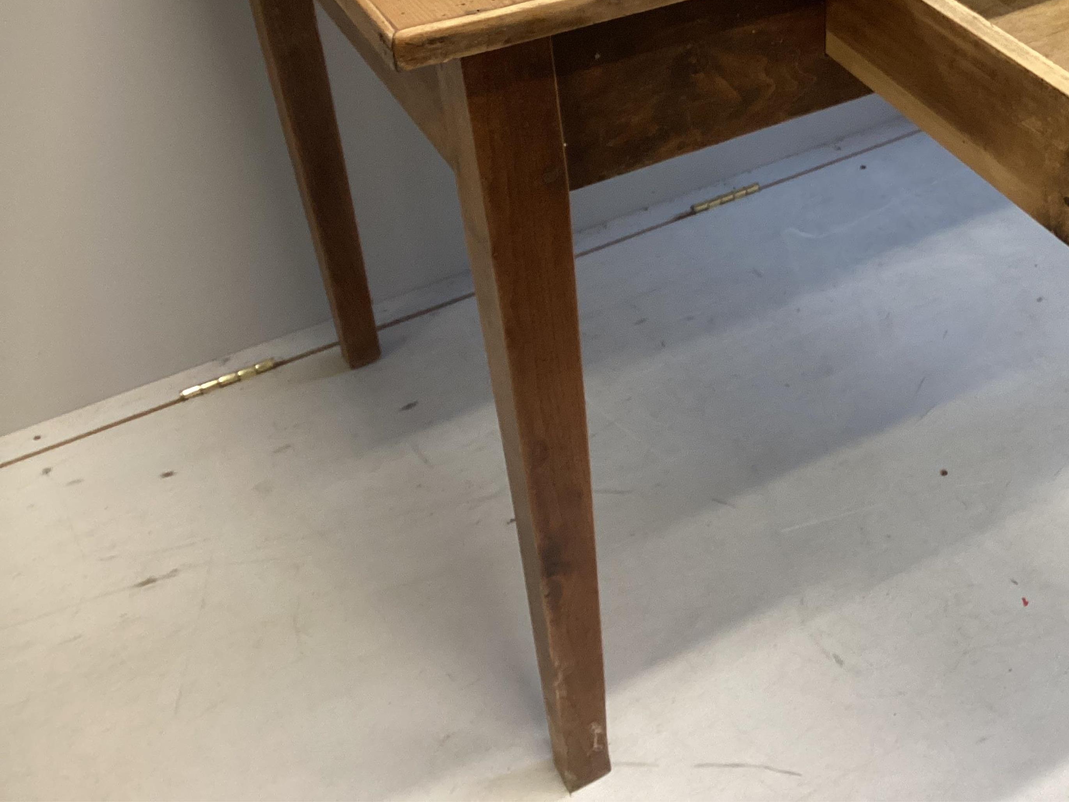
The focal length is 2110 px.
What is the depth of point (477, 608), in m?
2.641
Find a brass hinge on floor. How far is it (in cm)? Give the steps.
Position in the image: (229, 379)
Edges: (178, 396), (277, 360)
Span in pixels = sqrt((277 - 178)^2 + (396 - 360)^2) = 105 px
Actual span: about 15.1 cm
Distance from the camera = focal length * actual span / span in pixels = 2110 * 15.1 / 105 = 303.4 cm
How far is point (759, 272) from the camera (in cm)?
326.7
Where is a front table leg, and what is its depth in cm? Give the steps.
Position in the image: (539, 373)
Edges: (500, 53), (584, 781)
Span in pixels = sqrt((584 - 500)^2 + (781 - 53)^2) = 733 px
Actual span: about 72.4 cm
Distance from the camera = focal length * actual span / span in pixels = 2110 * 72.4 / 733 = 208.4 cm
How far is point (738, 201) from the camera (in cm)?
348.3
